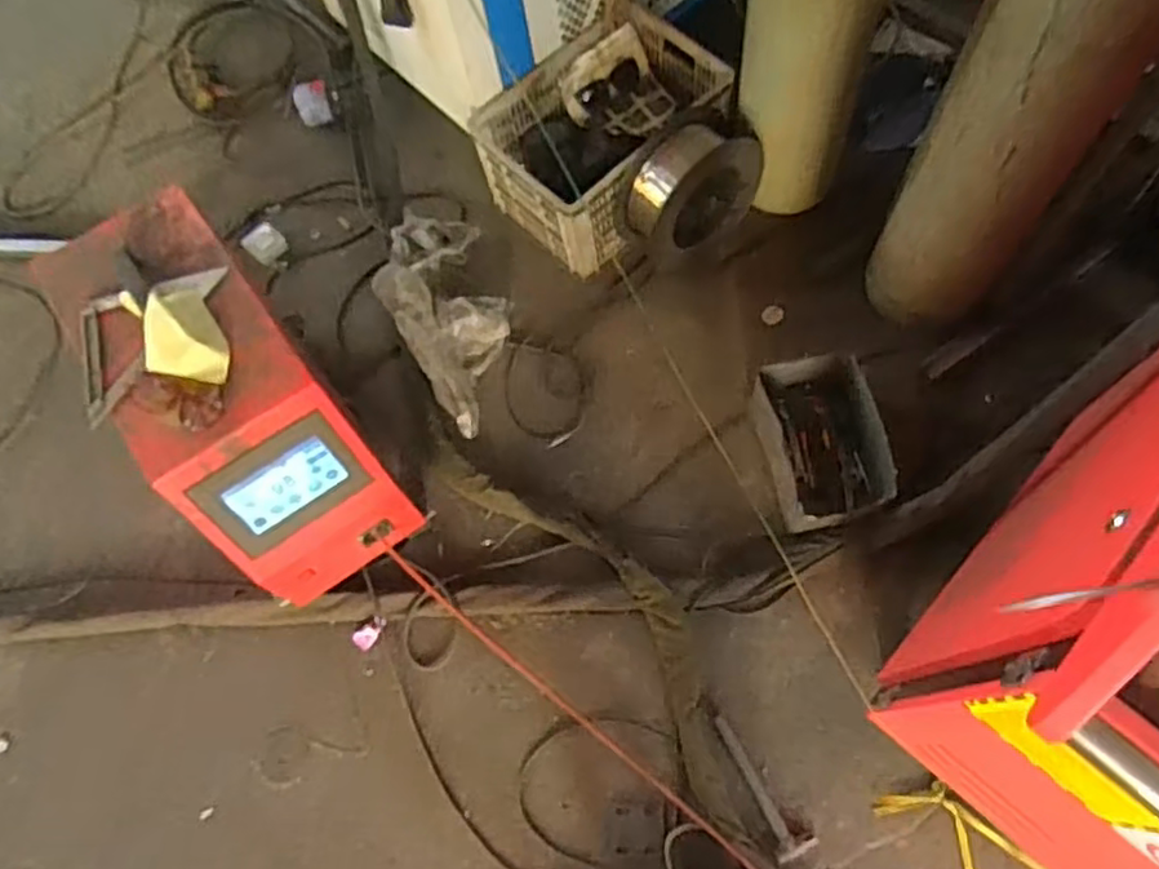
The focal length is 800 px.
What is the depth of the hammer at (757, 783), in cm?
129.7
